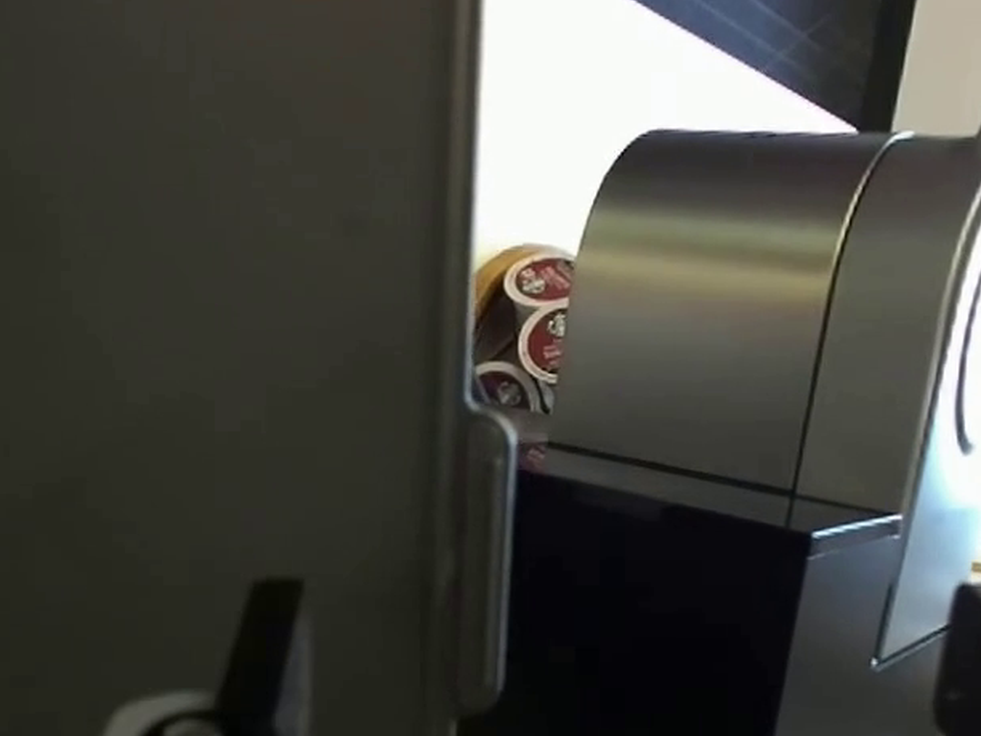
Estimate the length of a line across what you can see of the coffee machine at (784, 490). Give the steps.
Real size ≈ 14.6 cm
Edges: (546, 441), (976, 530)
Size in pixels = sqrt((976 - 546)^2 + (530 - 441)^2) = 439 px
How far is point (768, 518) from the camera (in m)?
0.301
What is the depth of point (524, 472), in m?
0.335
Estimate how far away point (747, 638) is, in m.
0.297
